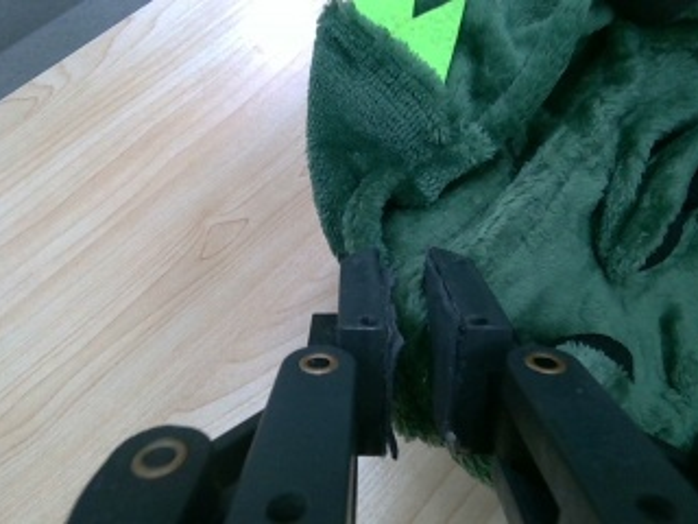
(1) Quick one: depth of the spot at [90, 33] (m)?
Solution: The spot at [90, 33] is at a depth of 1.289 m.
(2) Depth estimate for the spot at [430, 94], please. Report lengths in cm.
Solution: The camera is separated from the spot at [430, 94] by 10.8 cm.
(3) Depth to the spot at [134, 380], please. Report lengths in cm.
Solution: Seen from the camera, the spot at [134, 380] lies at a depth of 21.3 cm.
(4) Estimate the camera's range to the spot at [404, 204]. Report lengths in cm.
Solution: The spot at [404, 204] sits 11.6 cm from the camera.
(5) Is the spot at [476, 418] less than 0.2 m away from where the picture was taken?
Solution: yep
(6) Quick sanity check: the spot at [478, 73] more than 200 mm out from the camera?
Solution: nope
